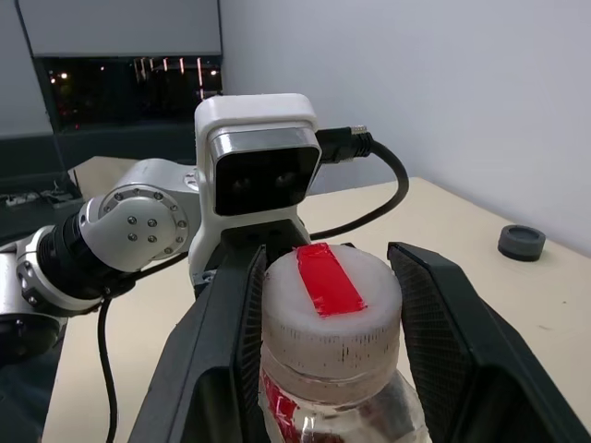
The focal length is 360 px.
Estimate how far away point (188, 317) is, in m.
0.069
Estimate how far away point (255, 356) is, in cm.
7.0
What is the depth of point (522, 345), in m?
0.063
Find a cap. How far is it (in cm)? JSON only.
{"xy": [331, 310], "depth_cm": 8.2}
